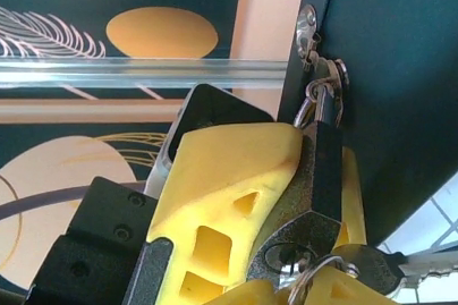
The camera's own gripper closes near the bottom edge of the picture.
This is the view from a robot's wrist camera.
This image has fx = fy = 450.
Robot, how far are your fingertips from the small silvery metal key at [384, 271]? My estimate: 2.4 centimeters.
